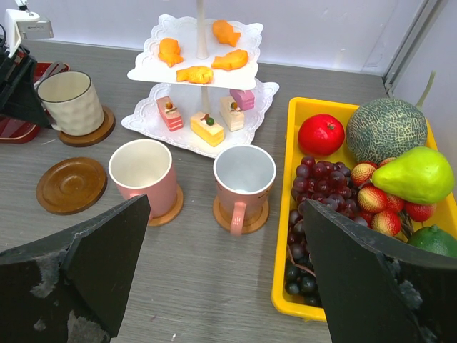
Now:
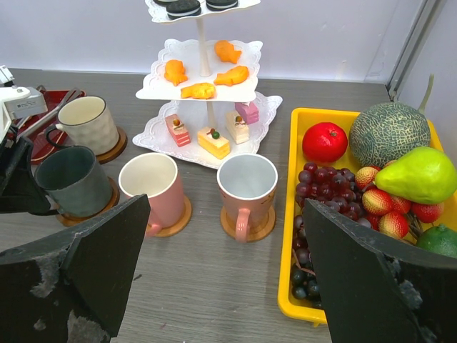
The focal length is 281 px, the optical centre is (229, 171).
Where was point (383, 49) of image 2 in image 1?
[383, 40]
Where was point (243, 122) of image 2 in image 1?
[238, 109]
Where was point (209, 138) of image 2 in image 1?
[203, 124]
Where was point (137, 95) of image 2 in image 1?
[129, 75]
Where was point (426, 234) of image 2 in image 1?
[419, 233]
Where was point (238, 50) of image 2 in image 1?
[237, 32]
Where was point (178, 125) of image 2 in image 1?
[170, 108]
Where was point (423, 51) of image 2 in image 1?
[423, 45]
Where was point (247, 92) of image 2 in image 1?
[247, 79]
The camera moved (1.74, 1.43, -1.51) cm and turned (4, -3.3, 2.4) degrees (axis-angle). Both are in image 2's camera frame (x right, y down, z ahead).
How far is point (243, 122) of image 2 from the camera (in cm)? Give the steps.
Match in image 1: (238, 109)
Lens distortion: small
Without the rotation = (238, 109) rotated by (-4, 3.3, -2.4) degrees = (252, 128)
Disparity in x = 252 - 243 = 9 px, too small to triangulate
Estimated depth ≈ 54.1 cm
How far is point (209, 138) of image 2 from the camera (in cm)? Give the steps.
Match in image 1: (203, 124)
Lens distortion: small
Without the rotation = (203, 124) rotated by (-4, 3.3, -2.4) degrees = (218, 145)
Disparity in x = 218 - 209 = 9 px, too small to triangulate
Estimated depth ≈ 53.0 cm
